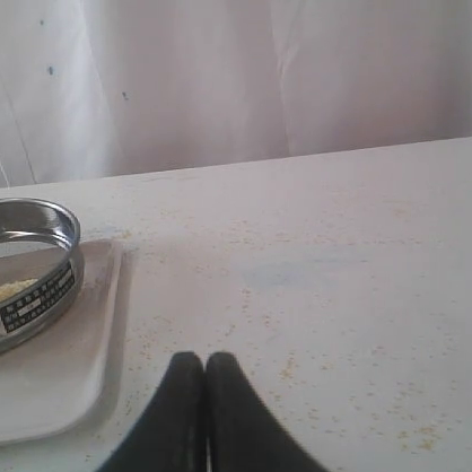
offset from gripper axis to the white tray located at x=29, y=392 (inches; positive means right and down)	[-4.7, 6.6]
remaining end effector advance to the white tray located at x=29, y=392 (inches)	9.8
